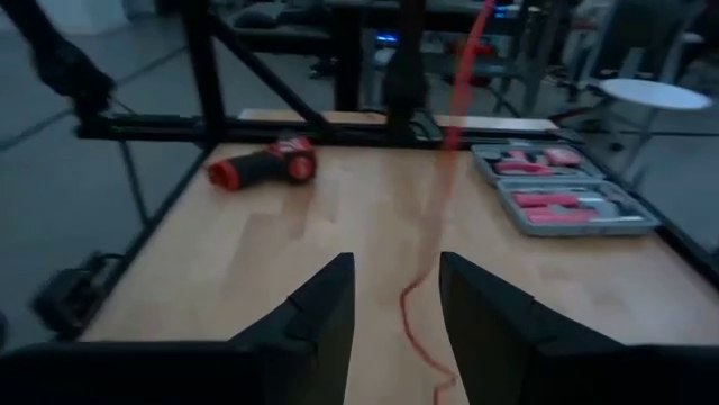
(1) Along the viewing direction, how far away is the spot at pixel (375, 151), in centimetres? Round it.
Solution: 72 centimetres
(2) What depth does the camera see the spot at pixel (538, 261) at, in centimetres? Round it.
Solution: 48 centimetres
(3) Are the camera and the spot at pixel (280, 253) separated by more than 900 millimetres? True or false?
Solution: false
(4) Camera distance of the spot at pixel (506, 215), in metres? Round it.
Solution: 0.56 metres
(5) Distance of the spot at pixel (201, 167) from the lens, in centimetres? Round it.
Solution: 64 centimetres
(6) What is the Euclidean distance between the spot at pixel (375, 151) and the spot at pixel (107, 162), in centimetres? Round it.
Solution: 218 centimetres
